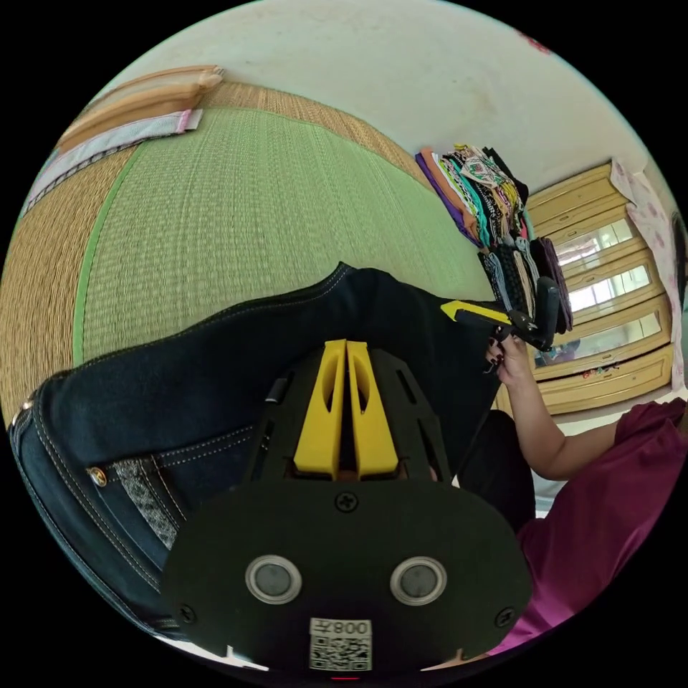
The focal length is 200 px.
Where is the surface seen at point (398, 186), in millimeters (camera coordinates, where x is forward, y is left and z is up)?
(552, -176, 570)

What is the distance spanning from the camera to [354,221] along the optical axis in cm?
35.9

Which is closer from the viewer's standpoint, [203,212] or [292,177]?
[203,212]

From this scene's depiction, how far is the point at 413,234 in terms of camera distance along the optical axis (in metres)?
0.513

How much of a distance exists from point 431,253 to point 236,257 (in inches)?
22.25

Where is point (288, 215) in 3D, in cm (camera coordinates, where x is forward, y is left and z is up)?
(26.0, 9.0, 20.7)

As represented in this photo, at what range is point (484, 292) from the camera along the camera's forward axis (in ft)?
2.805

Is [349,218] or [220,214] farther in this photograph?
[349,218]

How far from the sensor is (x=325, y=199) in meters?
0.320

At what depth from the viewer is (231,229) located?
0.202 meters

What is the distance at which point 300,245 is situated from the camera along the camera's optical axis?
0.865 ft

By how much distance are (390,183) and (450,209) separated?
1.859 ft

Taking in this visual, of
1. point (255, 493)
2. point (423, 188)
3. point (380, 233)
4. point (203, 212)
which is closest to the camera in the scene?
point (255, 493)

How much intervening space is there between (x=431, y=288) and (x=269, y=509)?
56.3 cm

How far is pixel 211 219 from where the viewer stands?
0.611 ft

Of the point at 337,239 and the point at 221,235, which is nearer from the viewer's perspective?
the point at 221,235

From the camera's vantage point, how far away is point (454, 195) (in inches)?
31.54

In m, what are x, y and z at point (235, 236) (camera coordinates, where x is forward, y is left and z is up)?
(0.204, 0.140, 0.142)

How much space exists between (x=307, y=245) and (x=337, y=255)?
5.5 centimetres

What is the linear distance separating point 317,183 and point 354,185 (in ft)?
0.411

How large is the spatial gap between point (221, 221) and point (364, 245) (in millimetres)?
257

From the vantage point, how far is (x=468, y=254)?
0.840 m

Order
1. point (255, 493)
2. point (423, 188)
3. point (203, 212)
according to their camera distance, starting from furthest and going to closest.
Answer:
point (423, 188)
point (203, 212)
point (255, 493)
